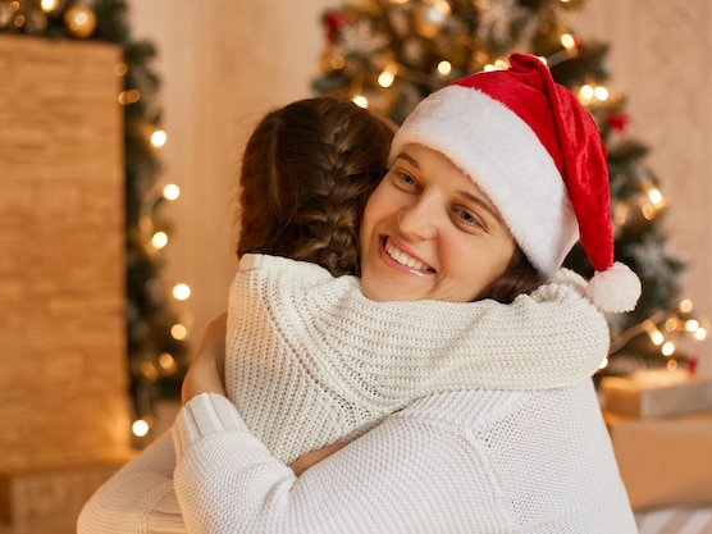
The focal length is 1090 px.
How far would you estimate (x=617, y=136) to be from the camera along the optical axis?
4.14 m

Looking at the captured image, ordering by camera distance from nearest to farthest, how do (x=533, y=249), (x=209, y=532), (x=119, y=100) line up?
(x=209, y=532)
(x=533, y=249)
(x=119, y=100)

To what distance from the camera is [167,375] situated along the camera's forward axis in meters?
4.15

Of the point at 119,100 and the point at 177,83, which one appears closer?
the point at 119,100

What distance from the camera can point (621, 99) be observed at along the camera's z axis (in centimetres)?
363

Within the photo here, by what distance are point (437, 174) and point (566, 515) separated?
0.45m

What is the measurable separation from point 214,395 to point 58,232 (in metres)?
2.46

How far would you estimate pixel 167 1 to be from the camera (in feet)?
16.0

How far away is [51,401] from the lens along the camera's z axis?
369 cm

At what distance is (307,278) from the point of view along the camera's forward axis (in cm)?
142

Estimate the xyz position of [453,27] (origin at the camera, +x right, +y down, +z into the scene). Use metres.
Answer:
(0.33, -0.80, 3.65)

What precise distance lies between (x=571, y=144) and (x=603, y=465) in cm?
40

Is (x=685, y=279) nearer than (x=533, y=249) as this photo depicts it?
No

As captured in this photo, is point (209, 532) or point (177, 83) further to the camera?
point (177, 83)

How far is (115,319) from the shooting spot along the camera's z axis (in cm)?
380

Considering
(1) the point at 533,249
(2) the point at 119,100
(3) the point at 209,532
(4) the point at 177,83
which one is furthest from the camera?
(4) the point at 177,83

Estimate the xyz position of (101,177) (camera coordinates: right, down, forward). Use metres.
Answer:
(-0.88, -0.31, 3.75)

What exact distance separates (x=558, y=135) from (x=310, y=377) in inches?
17.4

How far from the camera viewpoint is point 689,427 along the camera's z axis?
332cm

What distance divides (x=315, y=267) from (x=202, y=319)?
3.65m

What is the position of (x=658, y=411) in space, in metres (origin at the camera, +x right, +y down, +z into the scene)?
(0.93, 0.44, 3.38)

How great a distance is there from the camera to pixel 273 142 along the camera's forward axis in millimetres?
1596

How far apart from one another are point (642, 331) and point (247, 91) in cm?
217
